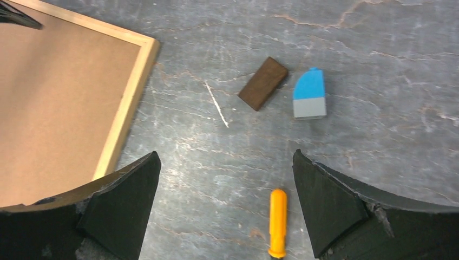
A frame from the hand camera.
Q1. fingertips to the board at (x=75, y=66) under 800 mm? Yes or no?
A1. Yes.

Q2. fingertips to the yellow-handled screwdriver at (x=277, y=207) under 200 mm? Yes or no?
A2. Yes.

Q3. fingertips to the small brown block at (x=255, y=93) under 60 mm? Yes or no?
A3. No.

